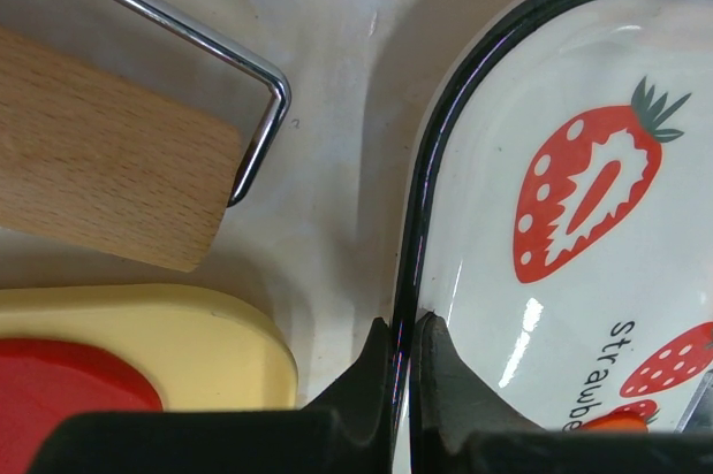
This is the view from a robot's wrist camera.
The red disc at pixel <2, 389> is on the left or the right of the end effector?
Left.
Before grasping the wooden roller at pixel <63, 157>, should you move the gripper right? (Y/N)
N.
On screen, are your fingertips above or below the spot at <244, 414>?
Above.
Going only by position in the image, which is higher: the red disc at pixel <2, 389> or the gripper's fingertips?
The gripper's fingertips.
